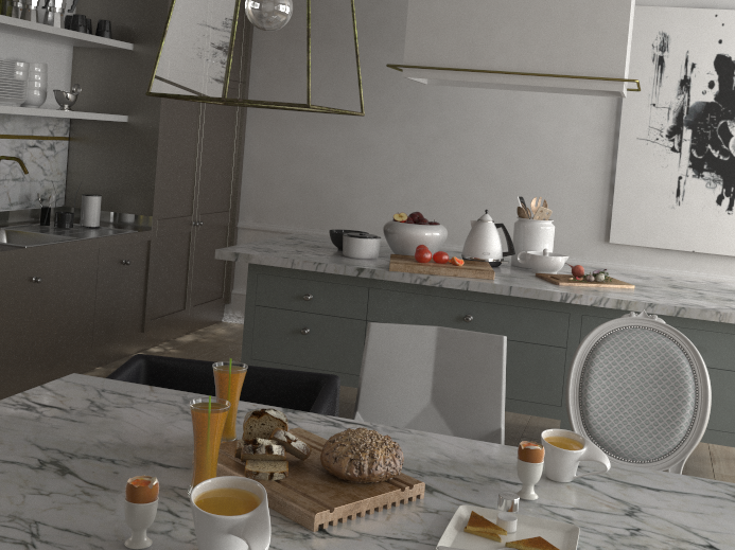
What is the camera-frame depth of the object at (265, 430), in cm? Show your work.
Opposite edges: (243, 429), (287, 429)
Real size across the view ≈ 8.6 cm
Size in the image = 287 - 243 = 44 px
Focal length ≈ 940 px
Distance = focal length × real size / size in the image = 940 × 8.6 / 44 = 183.7 cm
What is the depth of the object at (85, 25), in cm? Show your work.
Opposite edges: (64, 19), (111, 29)
Real size across the view ≈ 23.9 cm
Size in the image = √((111 - 64)² + (29 - 19)²) = 48 px
Distance = focal length × real size / size in the image = 940 × 23.9 / 48 = 468.0 cm
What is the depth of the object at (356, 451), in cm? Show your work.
Opposite edges: (320, 454), (402, 454)
Real size across the view ≈ 15.2 cm
Size in the image = 402 - 320 = 82 px
Distance = focal length × real size / size in the image = 940 × 15.2 / 82 = 174.2 cm
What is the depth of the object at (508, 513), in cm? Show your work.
Opposite edges: (511, 494), (508, 534)
Real size across the view ≈ 6.8 cm
Size in the image = √((511 - 508)² + (534 - 494)²) = 40 px
Distance = focal length × real size / size in the image = 940 × 6.8 / 40 = 159.8 cm
